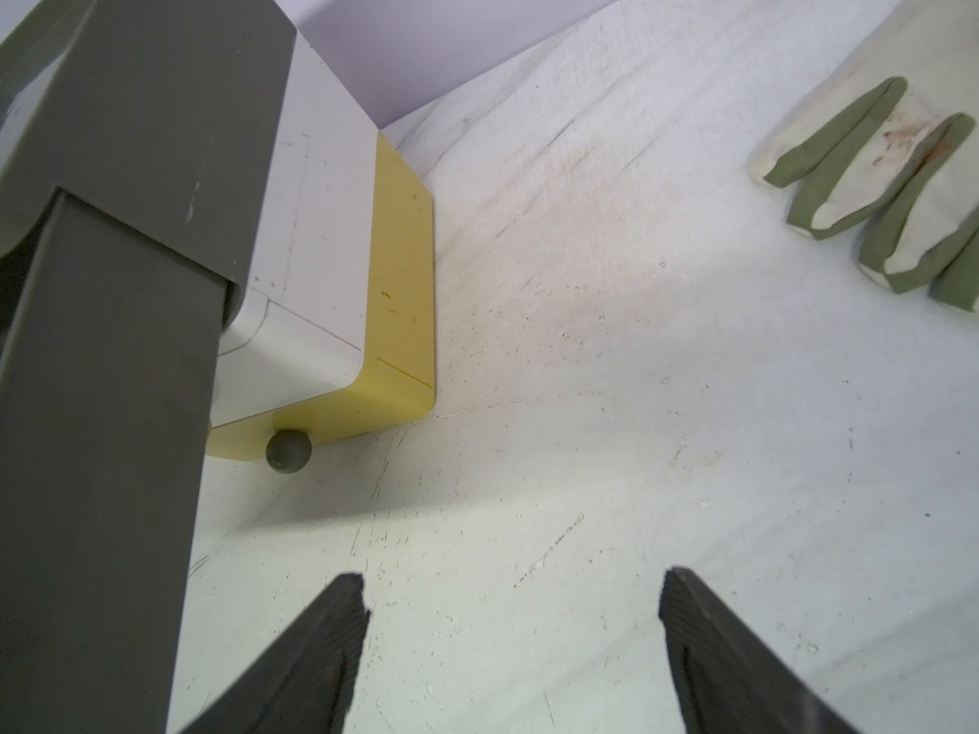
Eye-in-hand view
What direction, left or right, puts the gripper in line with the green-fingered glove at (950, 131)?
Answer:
Right, judging by the image.
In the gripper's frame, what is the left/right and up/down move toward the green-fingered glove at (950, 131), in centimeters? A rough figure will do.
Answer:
Move 22 centimeters to the right and 9 centimeters up.
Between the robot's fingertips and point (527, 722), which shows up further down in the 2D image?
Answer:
Point (527, 722) is further down in the 2D image.
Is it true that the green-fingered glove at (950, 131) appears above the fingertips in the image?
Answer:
Yes.
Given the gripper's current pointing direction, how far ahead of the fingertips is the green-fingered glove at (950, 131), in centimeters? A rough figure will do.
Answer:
The green-fingered glove at (950, 131) is 17 centimeters ahead.
